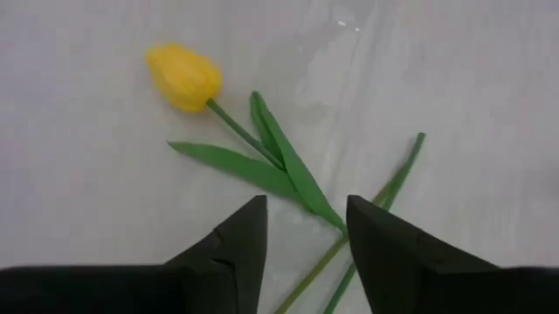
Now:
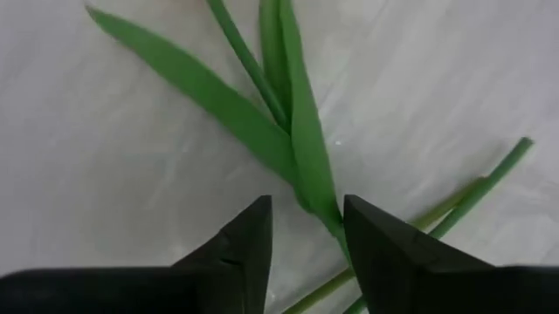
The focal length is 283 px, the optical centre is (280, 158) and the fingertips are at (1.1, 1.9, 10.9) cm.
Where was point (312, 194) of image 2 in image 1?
[312, 203]
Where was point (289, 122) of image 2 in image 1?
[284, 166]
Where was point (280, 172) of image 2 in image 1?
[290, 197]
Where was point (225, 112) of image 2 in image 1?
[243, 171]
